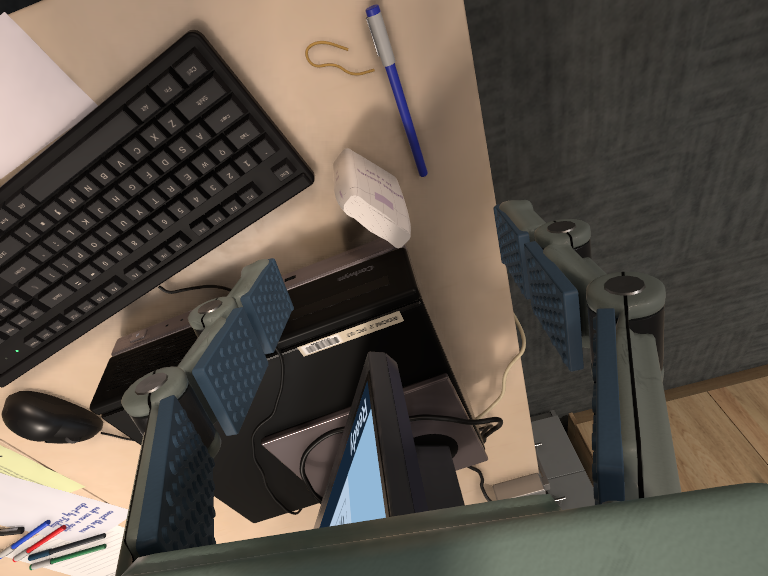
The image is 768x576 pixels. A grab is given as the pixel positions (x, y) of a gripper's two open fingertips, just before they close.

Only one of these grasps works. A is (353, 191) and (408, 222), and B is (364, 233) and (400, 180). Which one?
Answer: B

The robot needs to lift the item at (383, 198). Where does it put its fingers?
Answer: [[328, 174], [413, 227]]

